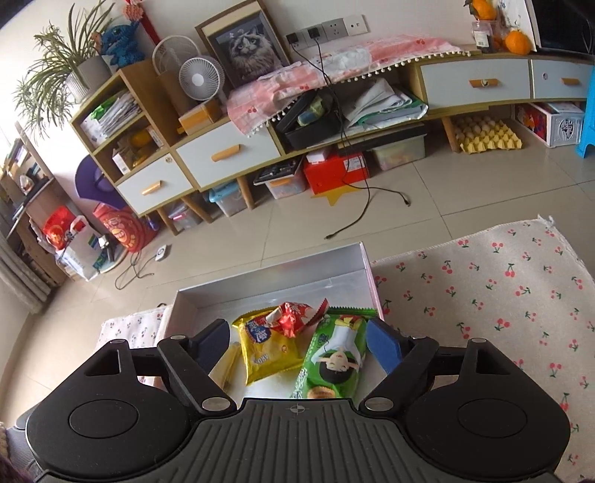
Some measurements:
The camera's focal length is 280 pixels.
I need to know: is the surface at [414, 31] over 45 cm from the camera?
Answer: Yes.
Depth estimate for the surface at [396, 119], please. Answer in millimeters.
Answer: About 788 mm.
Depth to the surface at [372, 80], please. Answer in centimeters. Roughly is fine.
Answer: About 82 cm.
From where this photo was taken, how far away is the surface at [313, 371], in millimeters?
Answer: About 218 mm.
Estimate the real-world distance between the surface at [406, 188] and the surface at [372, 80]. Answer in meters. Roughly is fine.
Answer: About 0.41 m.
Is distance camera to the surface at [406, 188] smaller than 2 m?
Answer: Yes.
